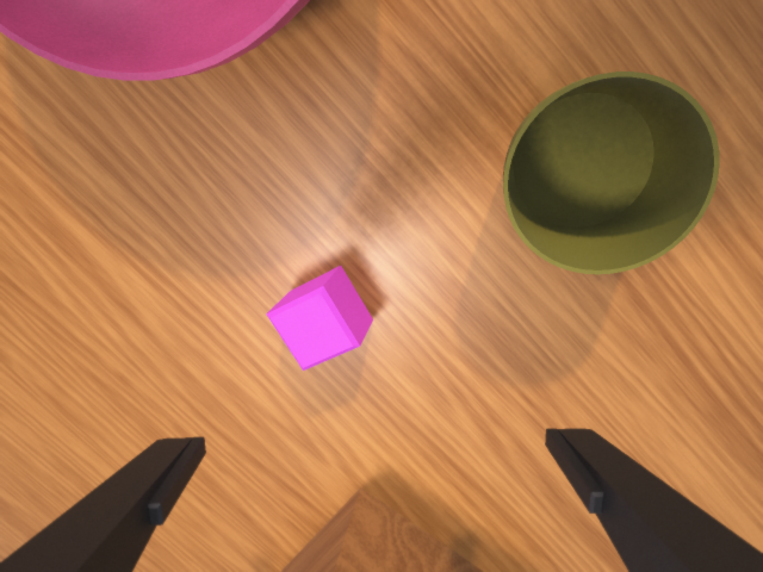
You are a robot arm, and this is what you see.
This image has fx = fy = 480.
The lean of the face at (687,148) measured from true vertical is 4 degrees.
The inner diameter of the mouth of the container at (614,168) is 42 millimetres.
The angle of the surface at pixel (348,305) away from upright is 0 degrees.
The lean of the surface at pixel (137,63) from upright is 20 degrees.
